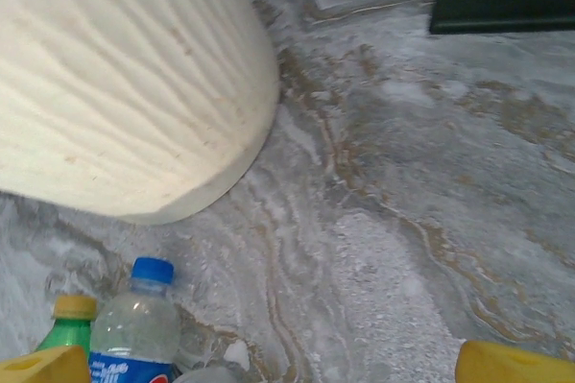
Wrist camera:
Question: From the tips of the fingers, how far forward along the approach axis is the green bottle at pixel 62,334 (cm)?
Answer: Counting only the direction the gripper points, the green bottle at pixel 62,334 is ahead of the jaw tips by 14.7cm.

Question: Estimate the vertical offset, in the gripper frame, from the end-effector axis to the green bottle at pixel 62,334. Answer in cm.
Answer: In the end effector's frame, the vertical correction needed to align with the green bottle at pixel 62,334 is 12.5cm down.

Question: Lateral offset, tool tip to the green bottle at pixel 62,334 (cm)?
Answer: The left/right displacement of the green bottle at pixel 62,334 relative to the tool tip is 15.5cm to the left.

